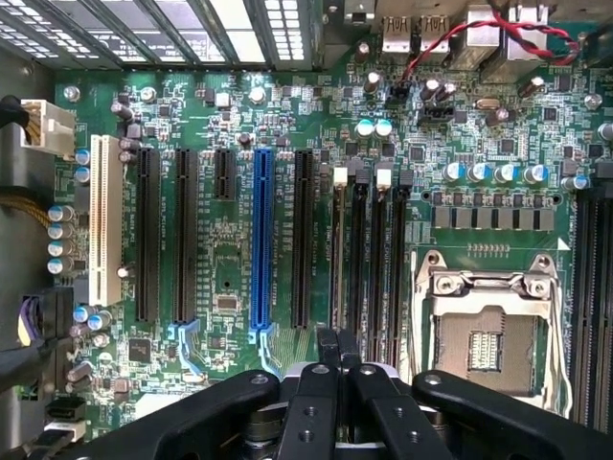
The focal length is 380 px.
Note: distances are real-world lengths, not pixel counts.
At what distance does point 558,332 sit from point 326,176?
14.1cm

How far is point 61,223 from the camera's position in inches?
7.66

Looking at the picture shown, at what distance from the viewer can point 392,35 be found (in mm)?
176

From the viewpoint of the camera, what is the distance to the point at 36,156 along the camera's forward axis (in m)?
0.194

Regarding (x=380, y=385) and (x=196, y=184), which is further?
(x=196, y=184)

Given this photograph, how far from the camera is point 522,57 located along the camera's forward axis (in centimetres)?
16.2

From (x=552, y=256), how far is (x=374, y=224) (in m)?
0.093

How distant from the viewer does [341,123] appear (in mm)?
194

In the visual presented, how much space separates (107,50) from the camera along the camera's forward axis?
18.0 centimetres

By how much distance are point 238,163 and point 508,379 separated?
0.584 feet

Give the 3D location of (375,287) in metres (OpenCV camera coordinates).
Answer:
(0.036, 0.027, 0.192)

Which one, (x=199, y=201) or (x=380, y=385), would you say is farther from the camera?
(x=199, y=201)

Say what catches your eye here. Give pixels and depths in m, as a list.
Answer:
- motherboard (231, 277): 0.199 m
- CPU socket (488, 335): 0.191 m
- ram (337, 249): 0.194 m

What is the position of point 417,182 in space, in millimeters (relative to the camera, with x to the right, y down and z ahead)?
(57, -27, 193)

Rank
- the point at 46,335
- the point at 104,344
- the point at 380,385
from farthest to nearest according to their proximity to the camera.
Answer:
the point at 104,344, the point at 46,335, the point at 380,385

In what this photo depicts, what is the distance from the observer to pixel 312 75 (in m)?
0.194

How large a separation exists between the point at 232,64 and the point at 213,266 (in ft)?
0.344

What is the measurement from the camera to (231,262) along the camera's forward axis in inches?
7.82
